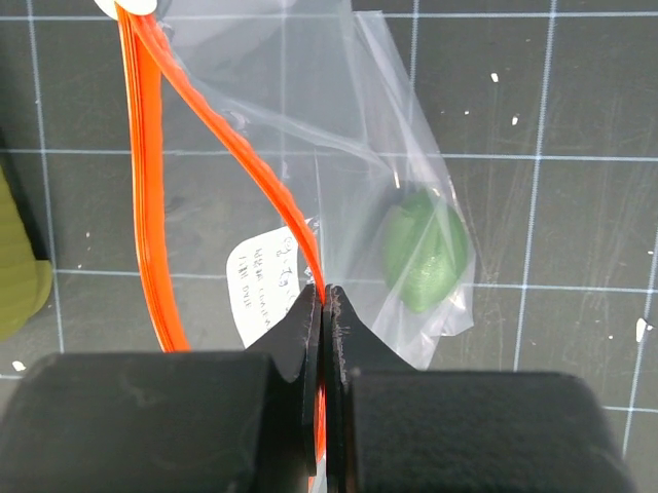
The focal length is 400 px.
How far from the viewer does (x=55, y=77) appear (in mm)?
338

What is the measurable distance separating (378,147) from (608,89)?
0.183 metres

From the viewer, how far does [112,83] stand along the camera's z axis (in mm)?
336

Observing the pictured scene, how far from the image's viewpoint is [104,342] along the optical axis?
14.77 inches

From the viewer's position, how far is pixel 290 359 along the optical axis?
80 millimetres

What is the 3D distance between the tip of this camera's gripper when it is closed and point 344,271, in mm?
200

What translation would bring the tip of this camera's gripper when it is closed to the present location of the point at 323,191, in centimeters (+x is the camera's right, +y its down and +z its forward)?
(-0.3, -6.4, 18.9)

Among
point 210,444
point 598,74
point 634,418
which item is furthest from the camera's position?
point 634,418

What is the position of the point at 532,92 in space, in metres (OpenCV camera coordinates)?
(0.159, -0.121, 0.316)

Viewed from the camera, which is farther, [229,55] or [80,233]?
[80,233]

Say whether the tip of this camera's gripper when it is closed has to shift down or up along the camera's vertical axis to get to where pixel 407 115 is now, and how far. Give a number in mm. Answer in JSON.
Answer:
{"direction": "up", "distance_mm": 124}

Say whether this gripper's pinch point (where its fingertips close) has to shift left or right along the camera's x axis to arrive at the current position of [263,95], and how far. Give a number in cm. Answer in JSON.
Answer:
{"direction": "left", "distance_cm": 5.2}

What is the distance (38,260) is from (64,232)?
0.108 feet

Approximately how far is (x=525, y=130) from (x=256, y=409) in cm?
34.7

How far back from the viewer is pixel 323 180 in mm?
337

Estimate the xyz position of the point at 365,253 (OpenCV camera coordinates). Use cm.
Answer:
(3.0, 0.6, 34.5)

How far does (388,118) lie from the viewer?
12.82 inches

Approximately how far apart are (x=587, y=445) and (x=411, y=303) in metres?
0.325

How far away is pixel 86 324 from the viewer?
1.224 feet

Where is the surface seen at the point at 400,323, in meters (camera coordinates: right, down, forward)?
(0.061, 0.068, 0.353)

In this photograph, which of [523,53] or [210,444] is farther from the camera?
[523,53]

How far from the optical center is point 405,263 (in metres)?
0.344

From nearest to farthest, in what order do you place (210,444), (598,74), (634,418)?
(210,444) → (598,74) → (634,418)

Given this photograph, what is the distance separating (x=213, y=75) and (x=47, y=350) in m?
0.301

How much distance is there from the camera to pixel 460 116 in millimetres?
322

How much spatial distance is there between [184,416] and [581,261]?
37.6cm
